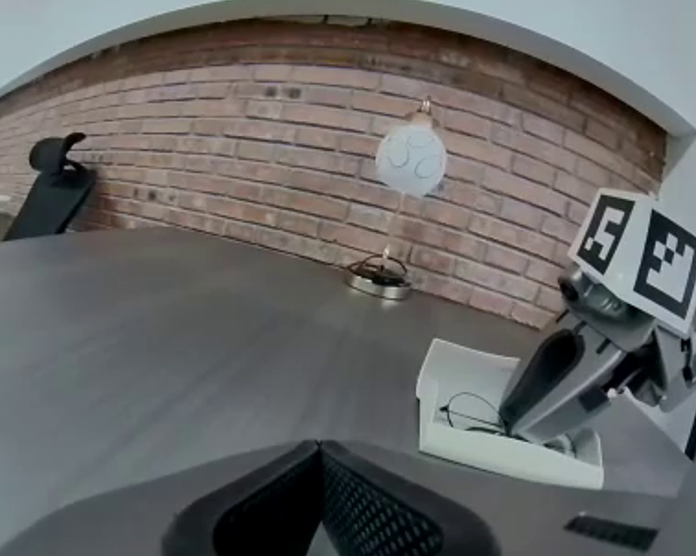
[INFO] real distance pixel [221, 227] to the case at [474, 389]: 0.808 metres
[INFO] the case at [474, 389] distance from viewpoint: 0.234 metres
[INFO] farther one between pixel [282, 181] and pixel [523, 509]: Pixel [282, 181]
[INFO] pixel [488, 258] depth estimate: 0.697 metres
